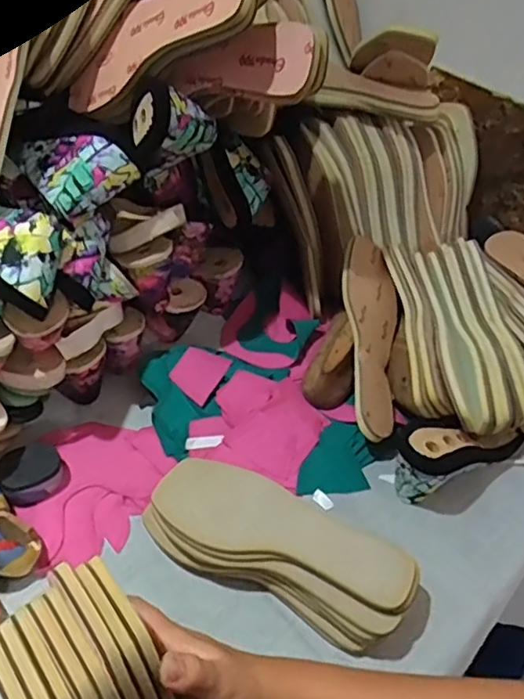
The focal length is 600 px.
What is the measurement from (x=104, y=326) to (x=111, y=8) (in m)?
0.304

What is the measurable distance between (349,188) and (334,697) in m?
0.556

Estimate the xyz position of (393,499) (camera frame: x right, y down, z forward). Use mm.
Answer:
(140, 160, 651)

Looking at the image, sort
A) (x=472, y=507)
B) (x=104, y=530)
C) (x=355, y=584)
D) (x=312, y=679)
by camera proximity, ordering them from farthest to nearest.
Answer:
(x=472, y=507)
(x=104, y=530)
(x=355, y=584)
(x=312, y=679)

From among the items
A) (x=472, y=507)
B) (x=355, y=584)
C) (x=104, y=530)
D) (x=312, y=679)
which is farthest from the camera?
(x=472, y=507)

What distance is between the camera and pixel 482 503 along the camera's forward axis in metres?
0.670

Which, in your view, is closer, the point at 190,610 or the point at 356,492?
the point at 190,610

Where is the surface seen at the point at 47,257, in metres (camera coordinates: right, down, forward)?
(-0.189, -0.082, 0.525)

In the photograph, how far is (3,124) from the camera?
0.509m

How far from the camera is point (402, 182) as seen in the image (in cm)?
75.0

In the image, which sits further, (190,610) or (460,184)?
(460,184)

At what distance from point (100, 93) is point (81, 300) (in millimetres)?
199

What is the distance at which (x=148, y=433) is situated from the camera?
68.3 cm

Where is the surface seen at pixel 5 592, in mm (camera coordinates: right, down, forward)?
(-234, 222, 553)

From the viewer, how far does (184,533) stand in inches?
21.53

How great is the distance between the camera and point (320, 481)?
657 mm

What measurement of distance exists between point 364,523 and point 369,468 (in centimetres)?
6.6

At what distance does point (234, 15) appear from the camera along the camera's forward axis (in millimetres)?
475

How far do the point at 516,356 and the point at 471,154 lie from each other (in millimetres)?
295

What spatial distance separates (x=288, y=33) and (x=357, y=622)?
19.44 inches

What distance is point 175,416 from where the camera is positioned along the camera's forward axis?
68.0 cm

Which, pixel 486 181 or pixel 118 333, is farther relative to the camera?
pixel 486 181

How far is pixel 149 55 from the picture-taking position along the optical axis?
0.523m
